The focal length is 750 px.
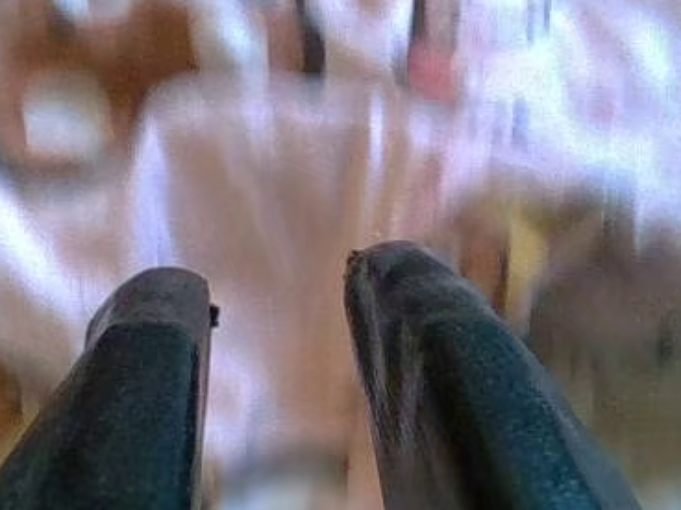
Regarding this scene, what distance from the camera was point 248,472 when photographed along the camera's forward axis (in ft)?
0.935

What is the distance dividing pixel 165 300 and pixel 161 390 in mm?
19

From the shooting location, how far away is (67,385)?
0.218ft

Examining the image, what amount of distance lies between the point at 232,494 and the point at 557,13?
0.275 meters

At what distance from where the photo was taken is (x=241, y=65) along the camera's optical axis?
30.3cm

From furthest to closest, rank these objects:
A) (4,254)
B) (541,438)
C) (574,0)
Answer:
(574,0) > (4,254) > (541,438)

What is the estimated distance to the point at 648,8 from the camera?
387mm

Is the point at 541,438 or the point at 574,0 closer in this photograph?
the point at 541,438

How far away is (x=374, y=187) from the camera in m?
0.288

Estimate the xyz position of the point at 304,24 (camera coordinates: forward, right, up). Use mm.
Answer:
(307, -16, 96)

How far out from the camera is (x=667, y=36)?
1.242ft

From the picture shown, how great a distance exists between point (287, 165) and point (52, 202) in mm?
97

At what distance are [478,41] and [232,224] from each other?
12.9 cm

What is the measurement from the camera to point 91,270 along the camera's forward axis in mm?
287

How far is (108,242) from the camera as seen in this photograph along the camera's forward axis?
290mm

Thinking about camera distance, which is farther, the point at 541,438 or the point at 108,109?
the point at 108,109

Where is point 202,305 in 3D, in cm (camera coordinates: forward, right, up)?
(8.6, -1.6, -0.6)

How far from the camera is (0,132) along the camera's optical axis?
0.302m

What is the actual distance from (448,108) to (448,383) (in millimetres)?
219

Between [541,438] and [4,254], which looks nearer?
[541,438]

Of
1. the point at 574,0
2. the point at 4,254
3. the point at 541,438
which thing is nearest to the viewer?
the point at 541,438

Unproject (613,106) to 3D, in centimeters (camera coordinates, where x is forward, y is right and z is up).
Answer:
(27.7, 9.7, 5.4)

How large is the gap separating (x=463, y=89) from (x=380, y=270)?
0.196 metres
